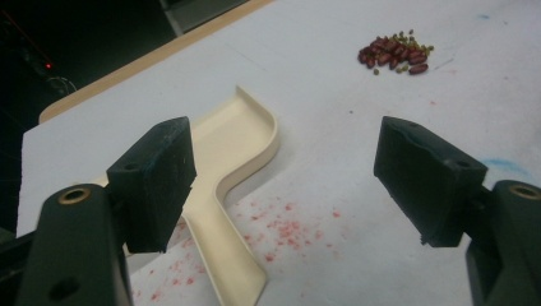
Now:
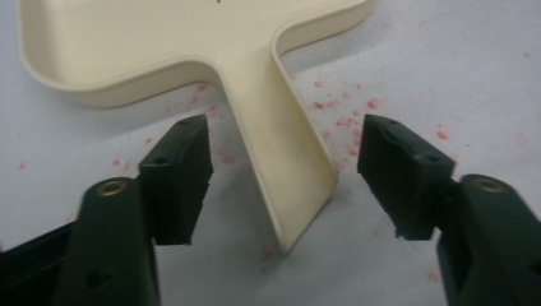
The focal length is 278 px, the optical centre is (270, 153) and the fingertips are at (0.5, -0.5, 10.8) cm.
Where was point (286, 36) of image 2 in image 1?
[223, 183]
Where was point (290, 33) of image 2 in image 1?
[226, 180]
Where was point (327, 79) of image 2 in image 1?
[258, 199]
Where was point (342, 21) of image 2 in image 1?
[260, 160]
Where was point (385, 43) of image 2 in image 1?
[292, 165]
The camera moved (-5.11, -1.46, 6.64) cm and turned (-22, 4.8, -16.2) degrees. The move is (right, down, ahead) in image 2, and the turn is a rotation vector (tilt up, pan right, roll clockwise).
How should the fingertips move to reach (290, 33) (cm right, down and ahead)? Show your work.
Same point in image 1: (226, 180)
Lens distortion: small
With the camera's turn undone = (226, 180) rotated by (22, -4.8, 16.2) degrees = (209, 54)
Shift in x = 209 − 290 = -81 px
Pixels from centre = 209 − 270 = -61 px
Depth = (focal length × move right − pixels from centre × move ahead) ÷ shift = (278 × (-5.11) − (-61) × 6.64) ÷ (-81) = (-1420.58 − (-405.04)) ÷ (-81) = -1015.54 ÷ (-81) = 12.5 cm
Right of the camera = (x − centre x) × depth ÷ focal length = (290 − 270) × 12.5 ÷ 278 = 0.9 cm
Down from the camera = (y − centre y) × depth ÷ focal length = (33 − 153) × 12.5 ÷ 278 = -5.4 cm
From the fingertips = (right, down, depth) − fingertips = (0.9, -5.4, 12.5) − (0.5, -0.5, 10.8) = (0.4, -4.9, 1.7) cm
Is that point where the fingertips would close? no
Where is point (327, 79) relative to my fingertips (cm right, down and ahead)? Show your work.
Same point in image 1: (258, 199)
Lens distortion: small
With the camera's turn undone = (258, 199) rotated by (22, -4.8, 16.2) degrees = (237, 83)
Shift in x = 237 − 327 = -90 px
Pixels from centre = 237 − 270 = -33 px
Depth = (focal length × move right − pixels from centre × move ahead) ÷ shift = (278 × (-5.11) − (-33) × 6.64) ÷ (-90) = (-1420.58 − (-219.12)) ÷ (-90) = -1201.46 ÷ (-90) = 13.3 cm
Right of the camera = (x − centre x) × depth ÷ focal length = (327 − 270) × 13.3 ÷ 278 = 2.7 cm
Down from the camera = (y − centre y) × depth ÷ focal length = (79 − 153) × 13.3 ÷ 278 = -3.5 cm
From the fingertips = (right, down, depth) − fingertips = (2.7, -3.5, 13.3) − (0.5, -0.5, 10.8) = (2.2, -3.0, 2.5) cm
Is that point where the fingertips would close? no
